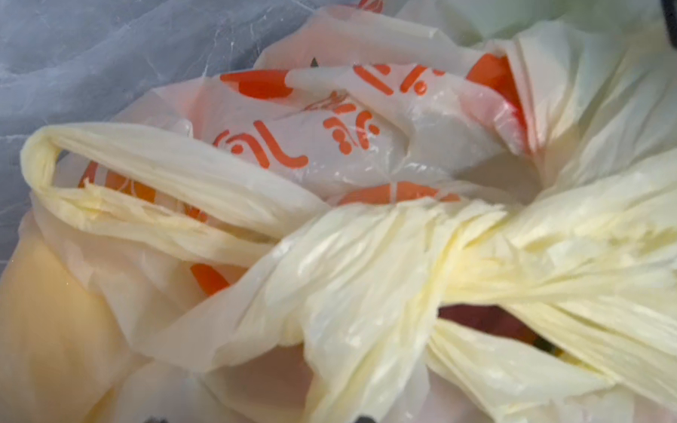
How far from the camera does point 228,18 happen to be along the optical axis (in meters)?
0.320

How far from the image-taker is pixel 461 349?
138mm

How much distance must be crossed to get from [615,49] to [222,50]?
8.65 inches

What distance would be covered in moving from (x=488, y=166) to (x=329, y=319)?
7.7cm

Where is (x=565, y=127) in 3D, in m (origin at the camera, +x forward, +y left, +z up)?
(0.156, -0.063, 0.024)

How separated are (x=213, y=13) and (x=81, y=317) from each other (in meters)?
0.224

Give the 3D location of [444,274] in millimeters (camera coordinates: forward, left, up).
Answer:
(128, -24, -13)

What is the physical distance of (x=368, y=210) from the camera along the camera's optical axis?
0.131 meters

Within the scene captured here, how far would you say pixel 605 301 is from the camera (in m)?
0.137

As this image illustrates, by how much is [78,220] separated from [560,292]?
0.136m

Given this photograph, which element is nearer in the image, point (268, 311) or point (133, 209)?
point (268, 311)

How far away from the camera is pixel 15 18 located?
29.7 cm

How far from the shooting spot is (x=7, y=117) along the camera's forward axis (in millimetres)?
268

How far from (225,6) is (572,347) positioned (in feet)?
0.911

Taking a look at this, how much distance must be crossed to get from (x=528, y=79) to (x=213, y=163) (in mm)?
97

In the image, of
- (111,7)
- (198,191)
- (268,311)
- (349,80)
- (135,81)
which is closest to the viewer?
(268,311)

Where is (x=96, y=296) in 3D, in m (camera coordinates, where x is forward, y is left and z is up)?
(0.158, 0.080, -0.026)

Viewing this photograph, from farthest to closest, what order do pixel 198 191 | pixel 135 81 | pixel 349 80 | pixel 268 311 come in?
1. pixel 135 81
2. pixel 349 80
3. pixel 198 191
4. pixel 268 311

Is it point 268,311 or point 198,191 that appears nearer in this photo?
point 268,311

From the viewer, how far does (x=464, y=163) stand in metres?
0.168

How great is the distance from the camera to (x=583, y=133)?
0.157 metres

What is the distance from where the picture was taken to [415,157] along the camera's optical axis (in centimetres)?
16.6

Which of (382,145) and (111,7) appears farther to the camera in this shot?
(111,7)
